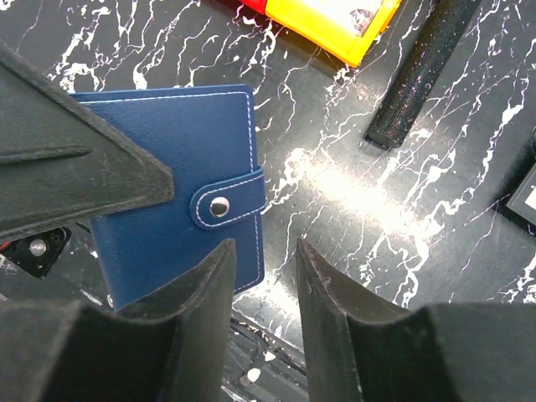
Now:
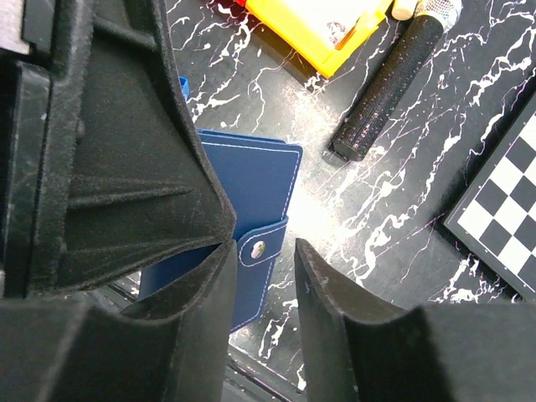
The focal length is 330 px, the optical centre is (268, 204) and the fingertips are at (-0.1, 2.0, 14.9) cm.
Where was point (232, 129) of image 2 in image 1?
[265, 131]
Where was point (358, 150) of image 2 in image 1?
[394, 136]
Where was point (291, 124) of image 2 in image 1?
[324, 119]
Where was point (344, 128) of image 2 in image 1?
[378, 115]
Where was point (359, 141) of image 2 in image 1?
[394, 127]
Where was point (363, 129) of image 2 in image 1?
[396, 113]
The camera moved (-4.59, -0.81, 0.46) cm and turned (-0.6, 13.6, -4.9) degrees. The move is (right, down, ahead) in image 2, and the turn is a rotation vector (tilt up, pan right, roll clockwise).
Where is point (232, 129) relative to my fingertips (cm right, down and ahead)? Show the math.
In image 1: (265, 131)
Lens distortion: small
With the camera's turn undone = (265, 131) rotated by (0.6, -13.6, 4.9) degrees = (192, 122)
Parallax in x = 192 - 232 = -40 px
Pixels from centre = 192 - 268 = -76 px
Depth = (focal length * move right - pixels from centre * move ahead) / parallax = (330 * (-4.59) - (-76) * 0.46) / (-40) = (-1514.7 - (-34.96)) / (-40) = -1479.74 / (-40) = 37.0 cm
Right of the camera = (x - centre x) * depth / focal length = (232 - 268) * 37.0 / 330 = -4.0 cm
Down from the camera = (y - centre y) * depth / focal length = (129 - 204) * 37.0 / 330 = -8.4 cm
From the fingertips = (right, down, depth) - fingertips = (-4.0, -8.4, 37.0) - (-0.1, 2.0, 14.9) = (-3.9, -10.4, 22.1) cm
Between the fingers? no
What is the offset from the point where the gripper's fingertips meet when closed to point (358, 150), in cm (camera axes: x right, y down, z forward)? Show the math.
In image 1: (394, 136)
Lens distortion: small
With the camera's turn undone = (394, 136) rotated by (0.6, -13.6, 4.9) degrees = (316, 144)
Parallax in x = 316 - 358 = -42 px
Pixels from centre = 316 - 268 = 48 px
Depth = (focal length * move right - pixels from centre * move ahead) / parallax = (330 * (-4.59) - 48 * 0.46) / (-42) = (-1514.7 - 22.08) / (-42) = -1536.78 / (-42) = 36.6 cm
Right of the camera = (x - centre x) * depth / focal length = (358 - 268) * 36.6 / 330 = 10.0 cm
Down from the camera = (y - centre y) * depth / focal length = (150 - 204) * 36.6 / 330 = -6.0 cm
From the fingertips = (right, down, depth) - fingertips = (10.0, -6.0, 36.6) - (-0.1, 2.0, 14.9) = (10.1, -8.0, 21.7) cm
Between the fingers? no
